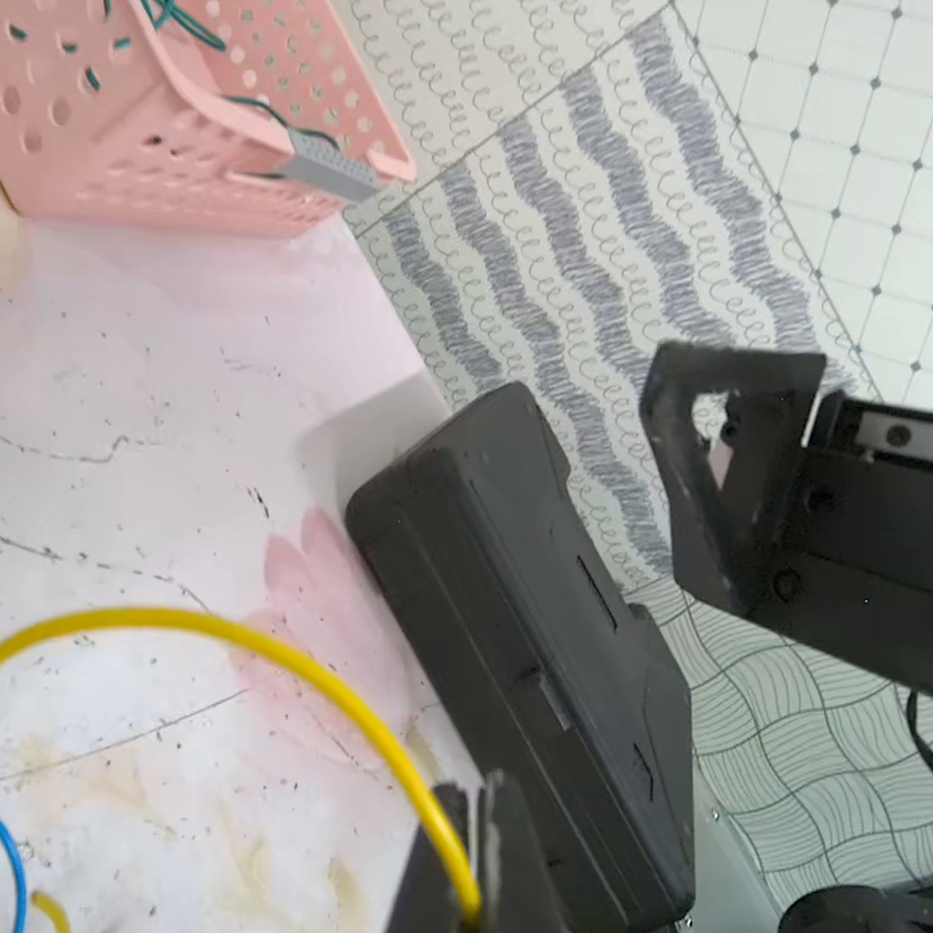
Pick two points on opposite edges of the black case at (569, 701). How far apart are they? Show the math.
Physical size ~ 23.0 cm
Edge pixels: (427, 438), (684, 913)
Size in pixels = sqrt((684 - 427)**2 + (913 - 438)**2) = 540 px
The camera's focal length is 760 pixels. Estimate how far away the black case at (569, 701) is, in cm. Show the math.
Distance = focal length * physical size / size in pixels = 760 * 23.0 / 540 = 32.4 cm
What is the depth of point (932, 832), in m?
0.613
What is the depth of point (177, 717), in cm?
22.9
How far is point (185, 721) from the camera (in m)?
0.231
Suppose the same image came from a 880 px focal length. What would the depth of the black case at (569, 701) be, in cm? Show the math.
Distance = focal length * physical size / size in pixels = 880 * 23.0 / 540 = 37.5 cm
